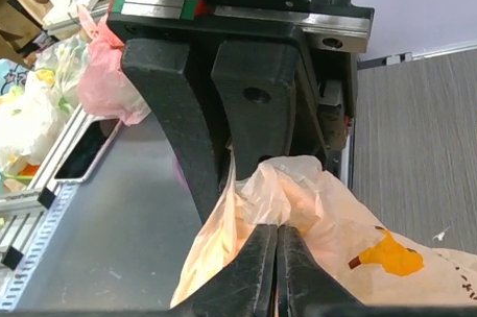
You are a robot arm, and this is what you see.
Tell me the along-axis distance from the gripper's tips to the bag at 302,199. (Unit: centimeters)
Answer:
0.6 cm.
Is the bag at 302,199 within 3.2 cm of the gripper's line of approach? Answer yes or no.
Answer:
Yes.
